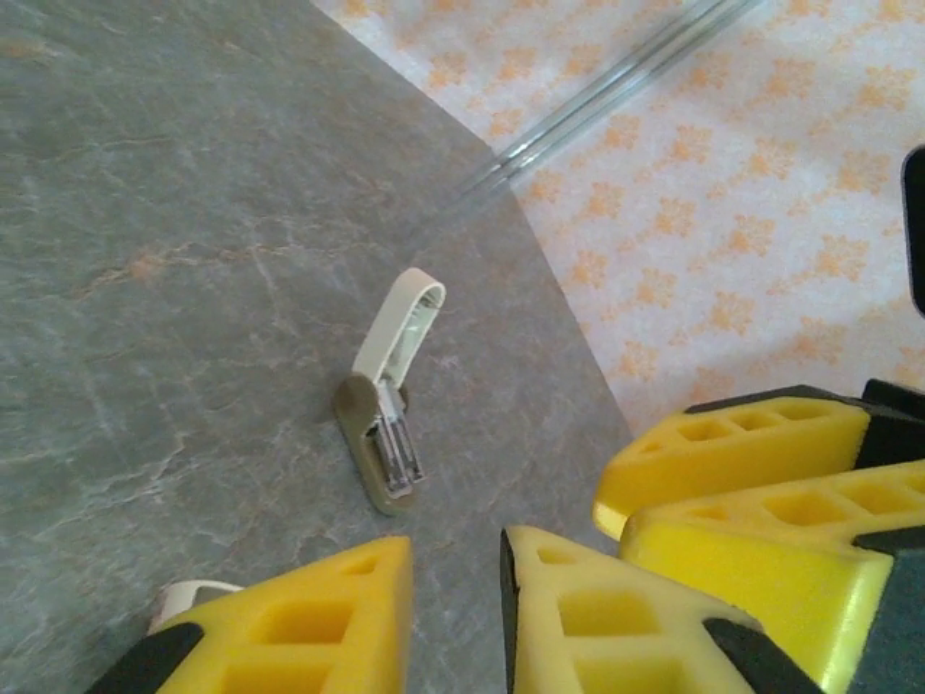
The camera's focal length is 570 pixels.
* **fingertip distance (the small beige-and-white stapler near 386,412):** 18 cm
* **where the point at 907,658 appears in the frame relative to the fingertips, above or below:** below
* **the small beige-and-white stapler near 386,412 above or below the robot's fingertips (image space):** above
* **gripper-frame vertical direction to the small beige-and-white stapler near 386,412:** down
